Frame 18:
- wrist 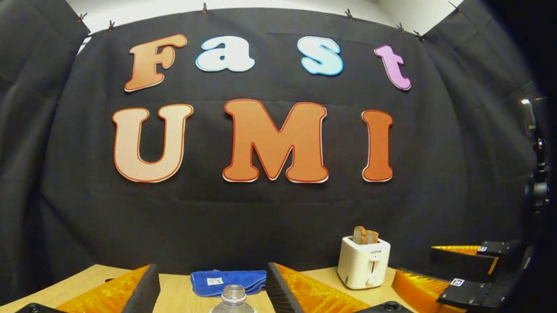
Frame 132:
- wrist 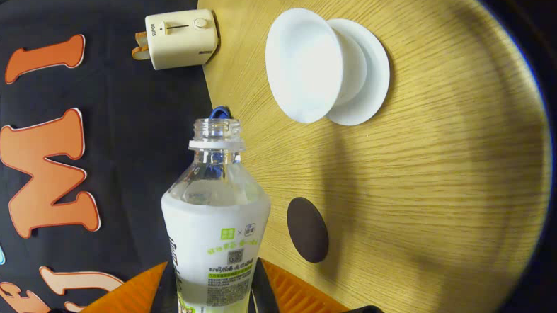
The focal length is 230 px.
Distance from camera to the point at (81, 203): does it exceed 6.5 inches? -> Yes.
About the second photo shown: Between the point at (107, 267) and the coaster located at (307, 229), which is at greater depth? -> Farther: the point at (107, 267)
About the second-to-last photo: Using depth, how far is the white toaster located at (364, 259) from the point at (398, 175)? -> Around 14.9 inches.
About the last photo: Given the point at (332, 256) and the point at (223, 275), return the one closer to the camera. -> Pretty sure it's the point at (223, 275).
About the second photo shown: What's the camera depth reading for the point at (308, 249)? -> Depth: 10.5 inches.
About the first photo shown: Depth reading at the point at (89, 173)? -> I'd estimate 23.5 inches.
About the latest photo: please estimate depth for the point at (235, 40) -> Estimated at 14.0 inches.
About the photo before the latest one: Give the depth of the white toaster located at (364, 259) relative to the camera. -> Depth: 22.1 inches.
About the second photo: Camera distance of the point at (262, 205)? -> Estimated at 3.6 inches.
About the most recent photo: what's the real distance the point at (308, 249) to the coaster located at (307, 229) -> Somewhere around 1.3 inches.
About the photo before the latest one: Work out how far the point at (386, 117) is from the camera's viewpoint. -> 33.2 inches or so.
